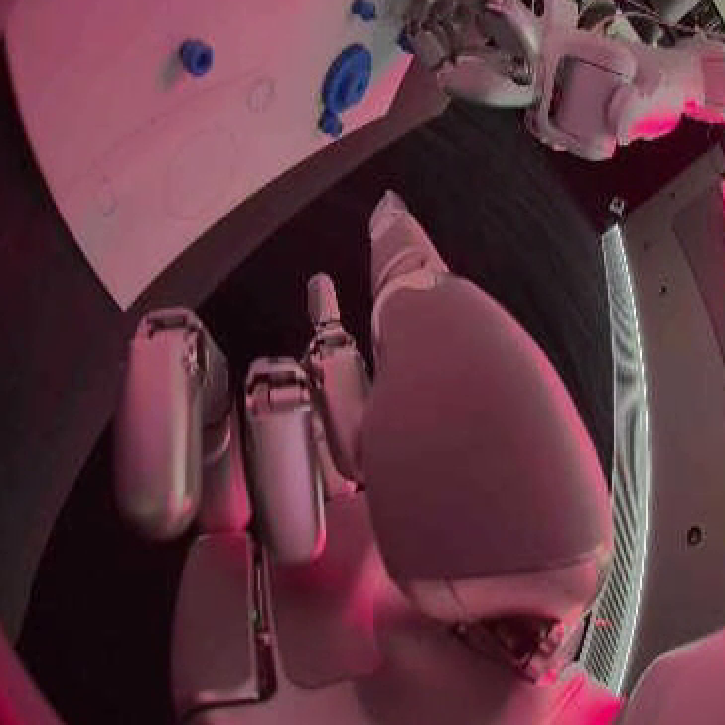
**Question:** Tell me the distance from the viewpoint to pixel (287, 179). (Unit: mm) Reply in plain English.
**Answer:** From the viewpoint of this photo, pixel (287, 179) is 277 mm away.

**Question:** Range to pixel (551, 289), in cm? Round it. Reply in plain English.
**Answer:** Pixel (551, 289) sits 120 cm from the camera.

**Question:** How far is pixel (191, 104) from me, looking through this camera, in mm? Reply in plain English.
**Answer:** Measured from the camera, pixel (191, 104) is 111 mm away.

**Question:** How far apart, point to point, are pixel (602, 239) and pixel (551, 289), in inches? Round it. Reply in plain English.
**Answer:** In the real scene, pixel (602, 239) and pixel (551, 289) are separated by 61 in, point to point.

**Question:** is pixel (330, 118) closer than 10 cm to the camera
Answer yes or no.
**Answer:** no

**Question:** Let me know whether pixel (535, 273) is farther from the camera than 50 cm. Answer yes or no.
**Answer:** yes

